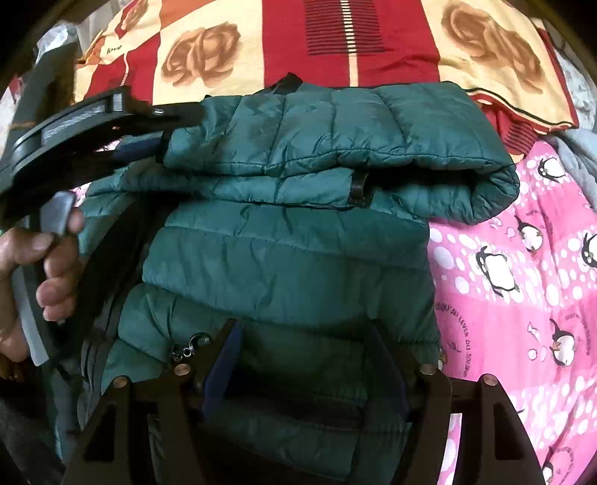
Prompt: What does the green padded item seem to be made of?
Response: Quilted synthetic fabric

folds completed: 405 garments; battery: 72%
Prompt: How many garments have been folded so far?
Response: So far, 405 garments have been folded.

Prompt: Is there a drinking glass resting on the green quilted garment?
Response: No, there isn't.

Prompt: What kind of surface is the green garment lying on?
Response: It is lying on patterned bedding or fabric.

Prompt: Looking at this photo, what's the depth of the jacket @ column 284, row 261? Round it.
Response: About 0.13 m

